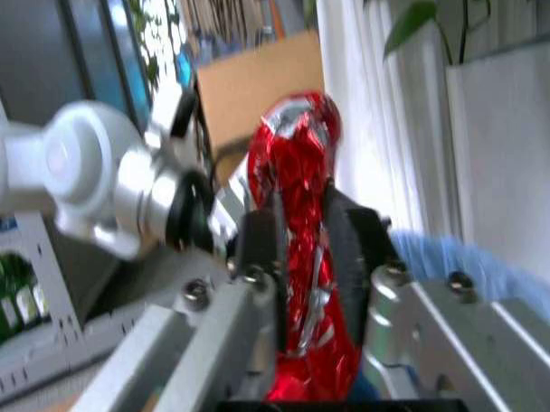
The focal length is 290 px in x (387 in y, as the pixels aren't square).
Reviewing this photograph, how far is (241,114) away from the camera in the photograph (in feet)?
2.48

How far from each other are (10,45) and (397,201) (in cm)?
117.9

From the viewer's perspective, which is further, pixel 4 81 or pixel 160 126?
pixel 4 81

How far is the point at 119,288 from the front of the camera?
1.12 meters

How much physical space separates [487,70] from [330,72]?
436 millimetres

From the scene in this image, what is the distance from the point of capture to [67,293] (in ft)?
2.71

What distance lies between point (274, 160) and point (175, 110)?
0.19 metres

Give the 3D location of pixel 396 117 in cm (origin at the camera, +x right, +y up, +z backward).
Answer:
(24.8, 13.5, -59.7)

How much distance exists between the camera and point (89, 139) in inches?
11.05

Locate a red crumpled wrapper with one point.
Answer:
[298,194]

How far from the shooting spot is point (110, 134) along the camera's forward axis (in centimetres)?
28.8

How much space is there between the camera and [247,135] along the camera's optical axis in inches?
29.84

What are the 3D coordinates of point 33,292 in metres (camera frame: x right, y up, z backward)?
(-0.786, -0.210, -0.925)

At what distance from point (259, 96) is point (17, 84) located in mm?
764

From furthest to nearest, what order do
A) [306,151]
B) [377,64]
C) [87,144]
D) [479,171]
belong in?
[377,64], [479,171], [87,144], [306,151]

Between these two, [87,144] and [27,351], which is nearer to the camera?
[87,144]

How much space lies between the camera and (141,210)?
0.948 ft

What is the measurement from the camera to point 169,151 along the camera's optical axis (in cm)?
29.6
